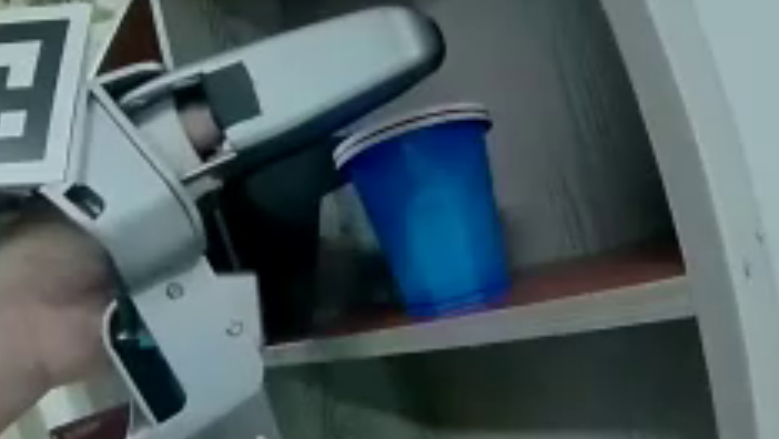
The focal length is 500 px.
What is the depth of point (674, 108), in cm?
11.5
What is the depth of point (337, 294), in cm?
35.7
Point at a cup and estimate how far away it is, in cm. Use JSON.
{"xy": [431, 214], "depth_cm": 20.8}
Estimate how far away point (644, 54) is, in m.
0.116
